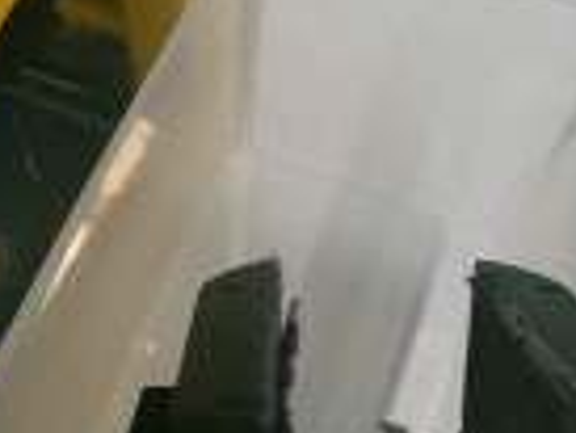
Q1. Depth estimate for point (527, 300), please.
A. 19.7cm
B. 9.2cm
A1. B

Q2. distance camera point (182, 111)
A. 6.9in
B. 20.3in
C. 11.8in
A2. A

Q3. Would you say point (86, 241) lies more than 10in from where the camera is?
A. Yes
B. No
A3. B

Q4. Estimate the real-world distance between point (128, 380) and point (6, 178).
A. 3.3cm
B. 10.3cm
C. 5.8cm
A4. C

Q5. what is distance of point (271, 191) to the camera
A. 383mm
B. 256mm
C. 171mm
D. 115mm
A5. B

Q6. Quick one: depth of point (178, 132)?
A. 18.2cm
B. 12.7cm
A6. A

